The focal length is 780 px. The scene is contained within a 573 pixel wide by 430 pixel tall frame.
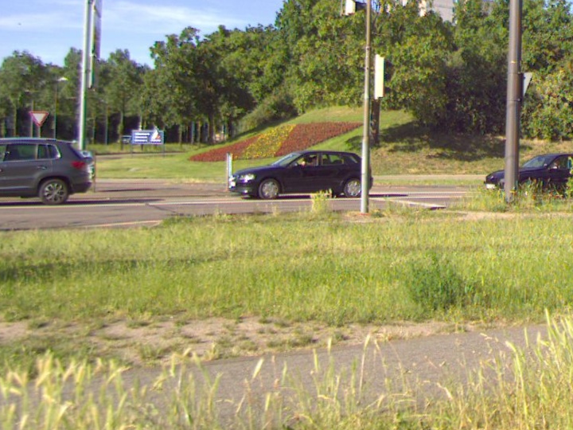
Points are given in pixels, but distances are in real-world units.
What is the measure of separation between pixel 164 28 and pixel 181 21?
4.09 feet

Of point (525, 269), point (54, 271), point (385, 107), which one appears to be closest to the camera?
point (525, 269)

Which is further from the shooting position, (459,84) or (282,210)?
(459,84)

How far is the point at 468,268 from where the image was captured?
23.4 ft

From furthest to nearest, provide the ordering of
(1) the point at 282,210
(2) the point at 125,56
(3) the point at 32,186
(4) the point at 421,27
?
(2) the point at 125,56
(4) the point at 421,27
(3) the point at 32,186
(1) the point at 282,210

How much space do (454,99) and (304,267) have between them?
39.4 metres

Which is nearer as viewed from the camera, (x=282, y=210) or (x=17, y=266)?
(x=17, y=266)

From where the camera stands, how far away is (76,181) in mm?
22083

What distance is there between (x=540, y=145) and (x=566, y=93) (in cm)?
523

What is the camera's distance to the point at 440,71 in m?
44.7

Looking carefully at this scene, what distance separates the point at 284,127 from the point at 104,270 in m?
44.6

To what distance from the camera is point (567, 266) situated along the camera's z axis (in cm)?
720

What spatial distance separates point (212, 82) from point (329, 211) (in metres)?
44.0

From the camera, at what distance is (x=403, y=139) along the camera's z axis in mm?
44442

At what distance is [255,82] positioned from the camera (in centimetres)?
6799

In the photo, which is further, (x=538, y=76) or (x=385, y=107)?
(x=385, y=107)

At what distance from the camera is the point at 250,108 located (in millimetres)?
66333

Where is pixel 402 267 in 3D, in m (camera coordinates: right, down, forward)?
(1.12, 0.50, 7.65)

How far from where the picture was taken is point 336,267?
26.2ft

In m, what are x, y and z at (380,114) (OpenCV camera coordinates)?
(5.80, -5.98, 48.97)

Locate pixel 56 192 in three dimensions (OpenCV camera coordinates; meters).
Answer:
(-5.62, -0.61, 22.00)

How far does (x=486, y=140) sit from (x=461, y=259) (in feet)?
127

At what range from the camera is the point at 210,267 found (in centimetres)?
800
